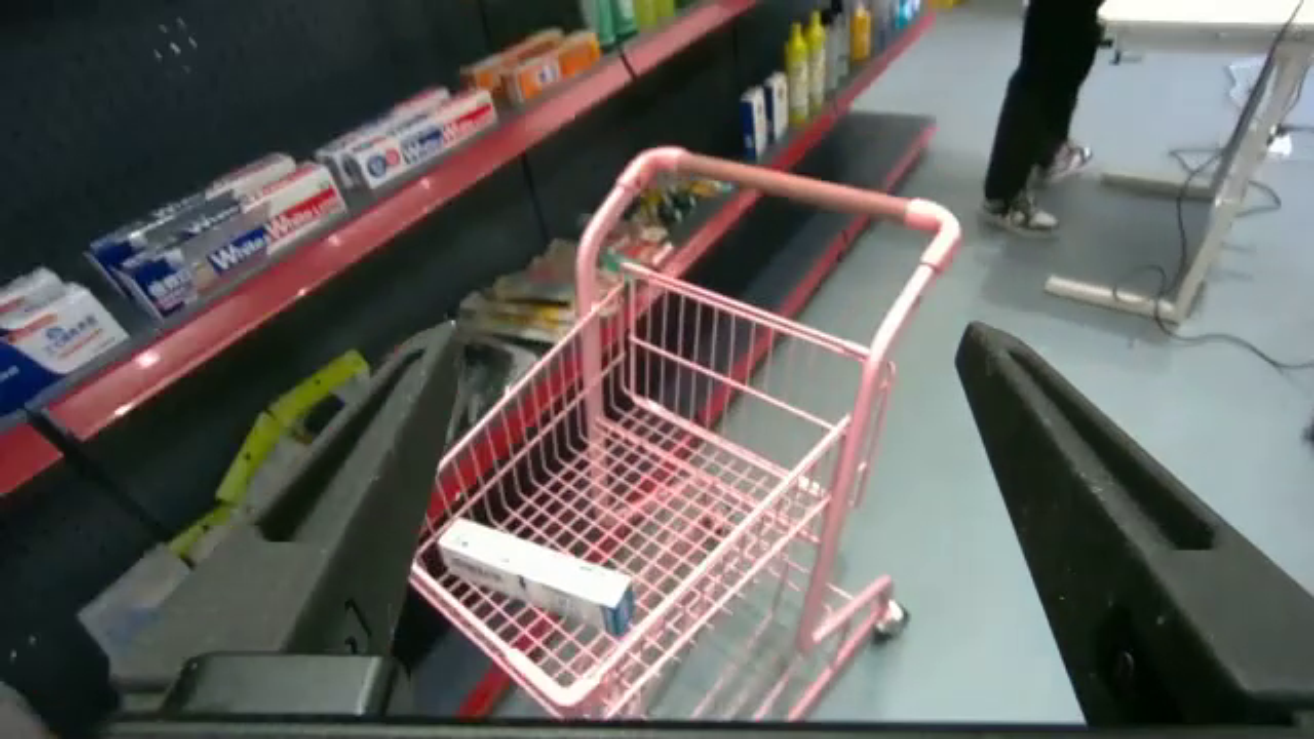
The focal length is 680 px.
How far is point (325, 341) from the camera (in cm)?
113.3
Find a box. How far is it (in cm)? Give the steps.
Position in the image: (538, 575)
Endpoints: (528, 602), (546, 549)
Size in pixels = √((546 − 528)² + (602 − 549)²) = 56 px
True size ≈ 5.7 cm
Distance from the camera = focal length × true size ÷ size in pixels = 680 × 5.7 ÷ 56 = 69.2 cm
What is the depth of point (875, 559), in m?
1.343
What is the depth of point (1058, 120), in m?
1.812
